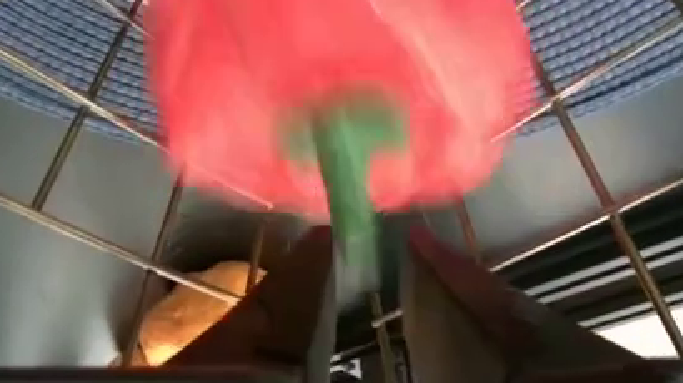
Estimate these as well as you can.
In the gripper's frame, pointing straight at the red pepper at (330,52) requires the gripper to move up.
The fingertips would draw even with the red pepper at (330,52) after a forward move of 0.7 centimeters.
